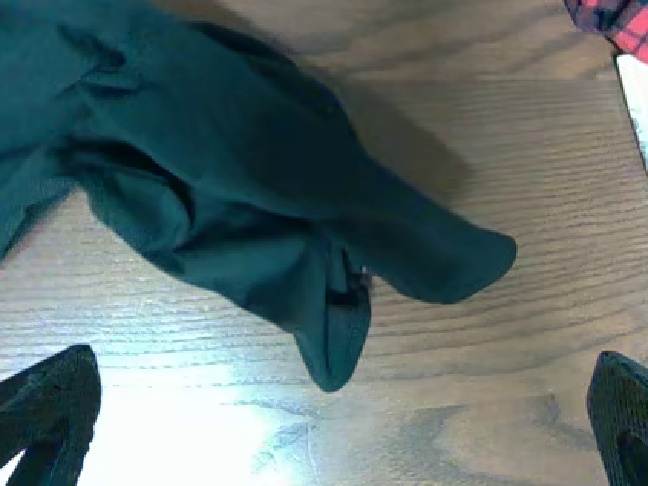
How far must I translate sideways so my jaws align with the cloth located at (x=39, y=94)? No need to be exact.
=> 14 centimetres to the left, approximately.
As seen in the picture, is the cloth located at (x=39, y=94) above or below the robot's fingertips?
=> The cloth located at (x=39, y=94) appears above the robot's fingertips in the picture.
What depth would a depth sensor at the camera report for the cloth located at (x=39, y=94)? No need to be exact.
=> The depth is 23 centimetres.
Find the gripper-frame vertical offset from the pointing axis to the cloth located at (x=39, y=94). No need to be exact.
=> Shift 2 centimetres up to line up.
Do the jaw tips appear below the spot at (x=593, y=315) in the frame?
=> Yes.
